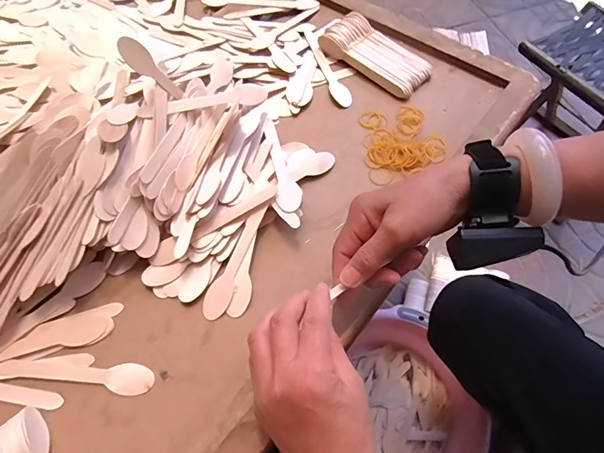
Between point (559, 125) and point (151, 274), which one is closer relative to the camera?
point (151, 274)

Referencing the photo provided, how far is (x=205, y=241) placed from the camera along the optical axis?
1.408ft

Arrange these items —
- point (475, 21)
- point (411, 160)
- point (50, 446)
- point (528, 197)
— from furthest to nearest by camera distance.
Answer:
point (475, 21), point (411, 160), point (50, 446), point (528, 197)

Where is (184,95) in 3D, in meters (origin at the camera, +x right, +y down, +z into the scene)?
(-0.138, -0.155, 0.467)

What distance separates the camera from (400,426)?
2.379 feet

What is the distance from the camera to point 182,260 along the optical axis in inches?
16.88

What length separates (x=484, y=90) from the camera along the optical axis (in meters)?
0.53

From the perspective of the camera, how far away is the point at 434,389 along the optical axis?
0.76 meters

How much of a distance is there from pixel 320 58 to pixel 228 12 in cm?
18.3

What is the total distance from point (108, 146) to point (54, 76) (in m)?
0.20

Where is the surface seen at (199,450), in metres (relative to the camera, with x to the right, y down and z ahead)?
(-0.089, 0.197, 0.347)

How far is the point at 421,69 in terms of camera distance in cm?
53.9

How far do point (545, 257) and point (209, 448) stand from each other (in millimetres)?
831

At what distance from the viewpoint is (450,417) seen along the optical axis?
0.74m

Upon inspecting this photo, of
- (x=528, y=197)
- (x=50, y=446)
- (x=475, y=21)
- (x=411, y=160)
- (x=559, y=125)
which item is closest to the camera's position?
(x=528, y=197)

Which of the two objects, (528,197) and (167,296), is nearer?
(528,197)

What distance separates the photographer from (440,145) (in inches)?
19.35

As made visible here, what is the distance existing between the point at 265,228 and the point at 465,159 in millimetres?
231

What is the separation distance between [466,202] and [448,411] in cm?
61.3

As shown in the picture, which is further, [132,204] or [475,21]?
[475,21]

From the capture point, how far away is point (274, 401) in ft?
0.86

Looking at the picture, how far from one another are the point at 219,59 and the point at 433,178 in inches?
15.51

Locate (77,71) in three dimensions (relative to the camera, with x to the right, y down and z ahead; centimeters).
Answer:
(-29.0, -20.1, 51.9)
